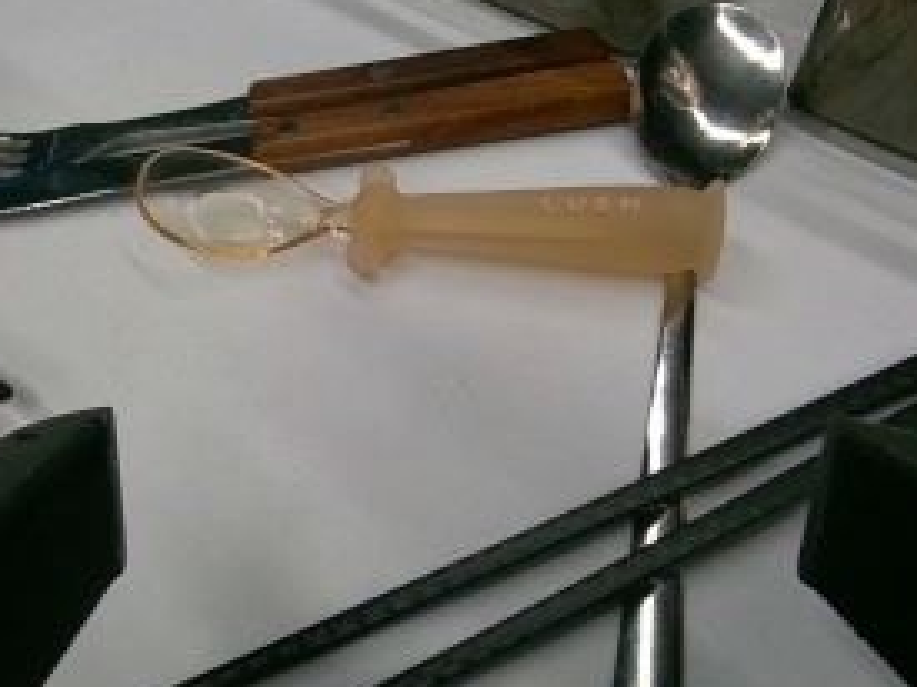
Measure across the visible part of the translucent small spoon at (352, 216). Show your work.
Real span ≈ 13.9 cm
Endpoints: (137, 201), (723, 243)
Span in pixels = √((723 - 137)² + (243 - 201)²) = 588 px
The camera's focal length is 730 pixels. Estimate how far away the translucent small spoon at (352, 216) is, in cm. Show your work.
Depth = focal length × real span / span in pixels = 730 × 13.9 / 588 = 17.3 cm
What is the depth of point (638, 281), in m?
0.16
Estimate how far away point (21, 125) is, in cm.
21.4
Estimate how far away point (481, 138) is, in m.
0.19
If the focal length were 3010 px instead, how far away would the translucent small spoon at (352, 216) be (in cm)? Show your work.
Depth = focal length × real span / span in pixels = 3010 × 13.9 / 588 = 71.2 cm
